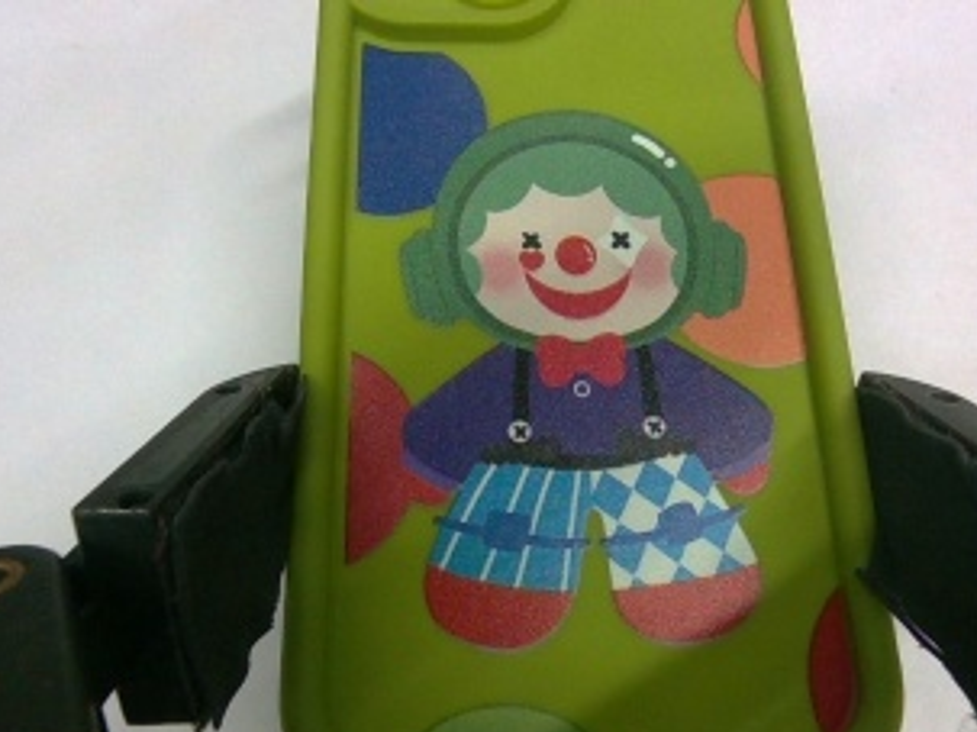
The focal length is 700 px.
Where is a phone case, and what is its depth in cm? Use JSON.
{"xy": [582, 604], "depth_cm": 8.1}
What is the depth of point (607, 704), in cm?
7.8
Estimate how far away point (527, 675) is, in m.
0.079
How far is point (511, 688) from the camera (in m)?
0.078
